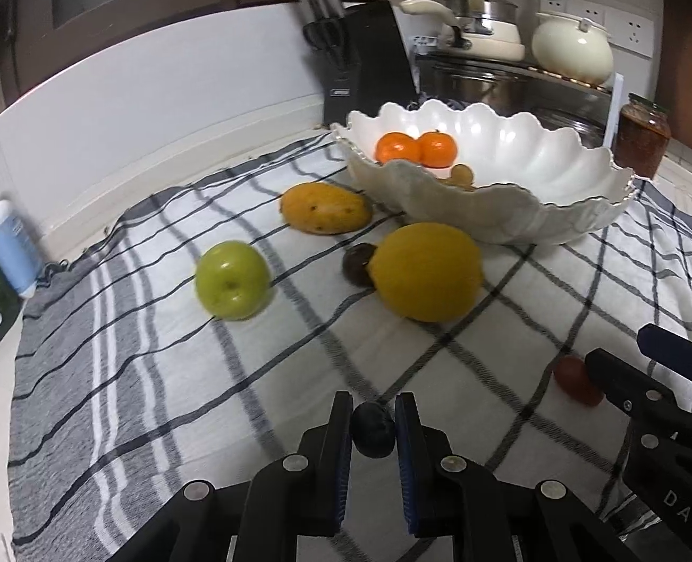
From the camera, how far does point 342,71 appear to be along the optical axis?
17.58 inches

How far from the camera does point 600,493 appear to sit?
92 mm

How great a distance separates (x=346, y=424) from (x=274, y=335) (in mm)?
108

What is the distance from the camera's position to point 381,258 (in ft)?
0.57

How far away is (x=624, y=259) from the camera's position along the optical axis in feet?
0.70

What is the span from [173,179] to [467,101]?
51.6 centimetres

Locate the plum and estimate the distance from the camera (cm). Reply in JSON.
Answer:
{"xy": [373, 429], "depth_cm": 10.5}

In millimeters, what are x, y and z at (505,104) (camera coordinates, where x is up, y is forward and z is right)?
(345, 501, 289)

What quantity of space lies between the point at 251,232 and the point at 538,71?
53.8 centimetres

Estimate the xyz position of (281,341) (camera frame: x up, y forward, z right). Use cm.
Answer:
(-3.5, 18.6, -3.8)

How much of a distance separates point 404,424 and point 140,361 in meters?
0.18

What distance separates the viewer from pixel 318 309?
20.2 centimetres

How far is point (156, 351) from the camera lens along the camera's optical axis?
0.618 ft

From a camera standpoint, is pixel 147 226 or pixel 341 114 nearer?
pixel 147 226

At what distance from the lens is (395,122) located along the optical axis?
352 mm

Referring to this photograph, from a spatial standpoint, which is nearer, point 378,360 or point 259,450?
point 259,450

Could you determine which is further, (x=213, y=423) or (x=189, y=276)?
(x=189, y=276)

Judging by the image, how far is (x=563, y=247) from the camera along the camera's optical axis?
9.08 inches
